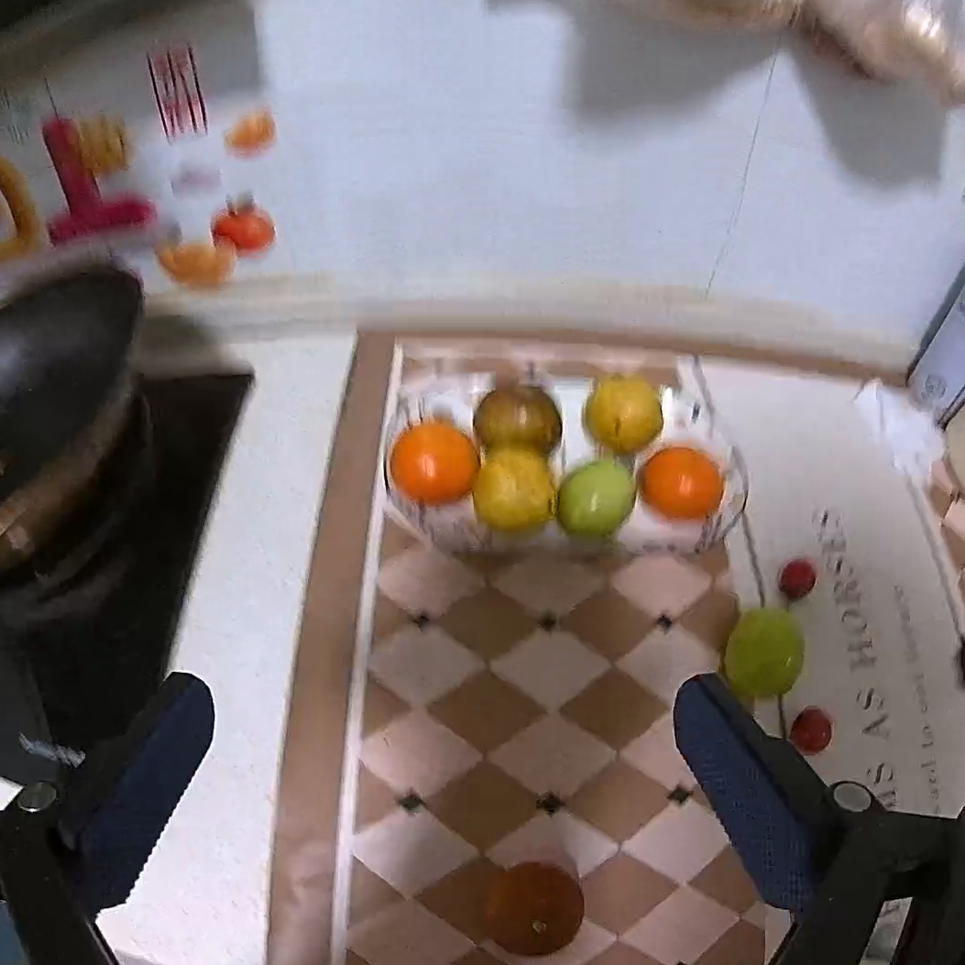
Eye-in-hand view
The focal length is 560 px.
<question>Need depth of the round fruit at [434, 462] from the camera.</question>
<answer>36.4cm</answer>
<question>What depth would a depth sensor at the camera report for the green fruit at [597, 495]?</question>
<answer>34.8cm</answer>
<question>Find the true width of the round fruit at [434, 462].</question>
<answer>5.9cm</answer>
